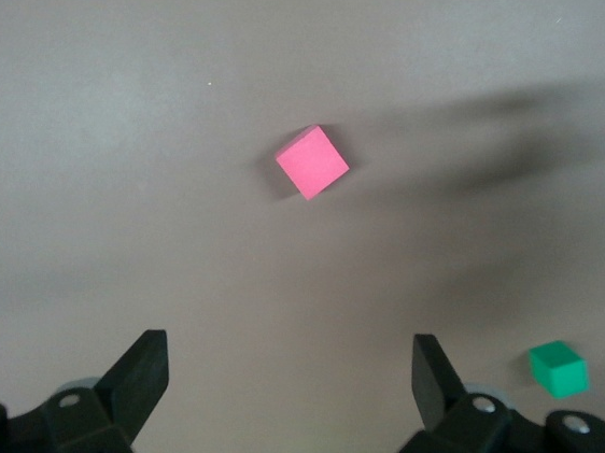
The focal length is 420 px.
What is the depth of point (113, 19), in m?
0.464
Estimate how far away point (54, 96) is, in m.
0.474
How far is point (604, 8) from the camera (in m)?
0.512
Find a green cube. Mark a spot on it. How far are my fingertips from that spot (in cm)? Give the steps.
Where the fingertips would meet: at (290, 357), depth ≈ 16.4 cm
Green cube: at (558, 367), depth ≈ 56.0 cm
Ahead = object depth - fingertip depth = 56.0 - 16.4 = 39.6 cm
Right of the fingertips ≈ 33.8 cm
Down from the fingertips ≈ 16.6 cm
Distance = sqrt(ahead^2 + right^2 + down^2) = sqrt(39.6^2 + 33.8^2 + 16.6^2) = 54.6 cm
